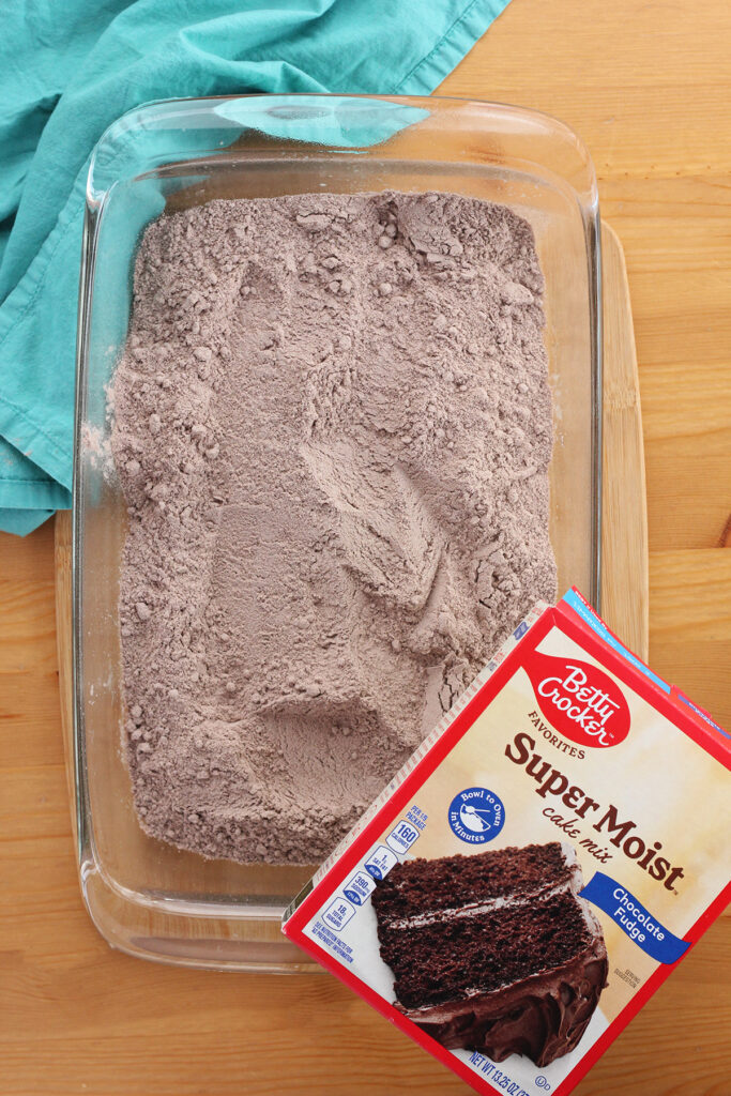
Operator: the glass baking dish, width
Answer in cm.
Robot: 27.3
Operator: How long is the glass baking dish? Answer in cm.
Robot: 44.7
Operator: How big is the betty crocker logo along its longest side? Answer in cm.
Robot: 4.8
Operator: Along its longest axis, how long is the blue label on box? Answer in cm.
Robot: 4.5
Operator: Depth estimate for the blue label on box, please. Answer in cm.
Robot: 39.8
